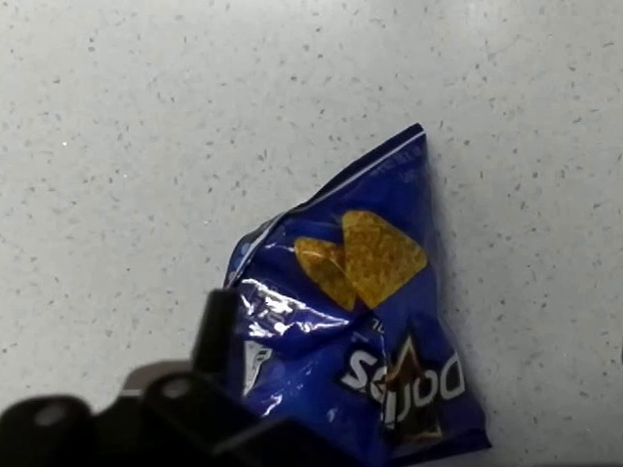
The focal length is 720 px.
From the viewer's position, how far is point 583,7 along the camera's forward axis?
0.328 metres

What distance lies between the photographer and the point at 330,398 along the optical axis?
0.293 metres

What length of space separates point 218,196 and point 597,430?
213mm

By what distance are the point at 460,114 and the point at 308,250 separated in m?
0.105

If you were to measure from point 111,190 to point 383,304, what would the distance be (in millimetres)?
152

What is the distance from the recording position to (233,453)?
9.1cm

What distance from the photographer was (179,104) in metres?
0.347

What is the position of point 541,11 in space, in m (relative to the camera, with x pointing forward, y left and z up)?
(0.329, -0.105, 0.101)

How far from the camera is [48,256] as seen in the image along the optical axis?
359 millimetres

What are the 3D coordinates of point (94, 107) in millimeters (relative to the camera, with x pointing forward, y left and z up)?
(351, 107, 62)

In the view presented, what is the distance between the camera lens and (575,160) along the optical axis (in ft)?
1.094

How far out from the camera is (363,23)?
1.105 ft

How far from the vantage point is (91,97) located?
1.151 ft

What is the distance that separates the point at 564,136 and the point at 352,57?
105mm

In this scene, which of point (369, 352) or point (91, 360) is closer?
point (369, 352)

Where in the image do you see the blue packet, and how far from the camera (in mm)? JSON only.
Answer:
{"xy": [354, 319], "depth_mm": 288}
